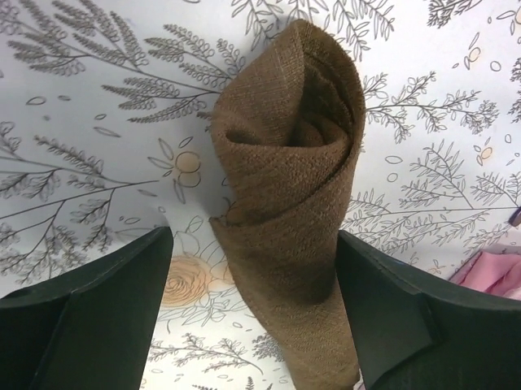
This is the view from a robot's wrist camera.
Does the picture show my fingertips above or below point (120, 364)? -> Above
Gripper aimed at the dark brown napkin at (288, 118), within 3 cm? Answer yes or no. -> No
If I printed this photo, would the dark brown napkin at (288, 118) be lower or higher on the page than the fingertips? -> Higher
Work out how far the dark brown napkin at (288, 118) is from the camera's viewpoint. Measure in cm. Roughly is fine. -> 11 cm
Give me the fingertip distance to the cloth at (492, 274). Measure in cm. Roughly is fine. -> 20 cm
